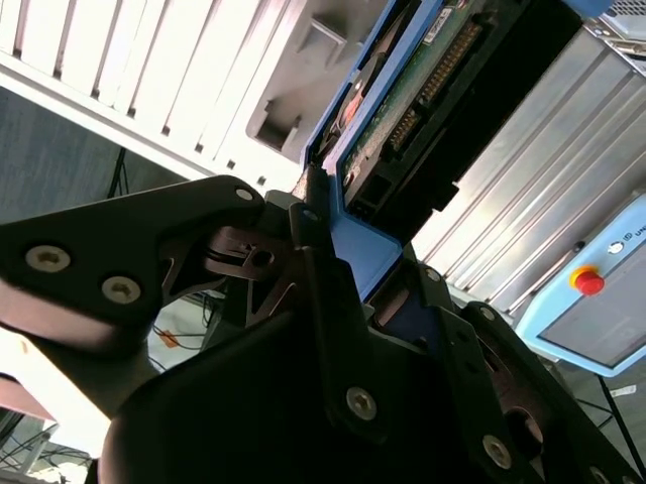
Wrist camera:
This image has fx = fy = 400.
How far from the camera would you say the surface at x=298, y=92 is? The surface at x=298, y=92 sits about 41.5 centimetres away.
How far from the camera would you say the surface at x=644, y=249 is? The surface at x=644, y=249 sits about 48.3 centimetres away.
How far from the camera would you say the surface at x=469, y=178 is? The surface at x=469, y=178 sits about 47.1 centimetres away.
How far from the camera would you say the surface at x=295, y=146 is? The surface at x=295, y=146 sits about 44.2 centimetres away.
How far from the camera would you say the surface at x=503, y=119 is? The surface at x=503, y=119 sits about 11.3 centimetres away.
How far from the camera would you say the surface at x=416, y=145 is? The surface at x=416, y=145 sits about 12.0 centimetres away.
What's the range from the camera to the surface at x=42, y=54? I'd estimate 40.4 centimetres.
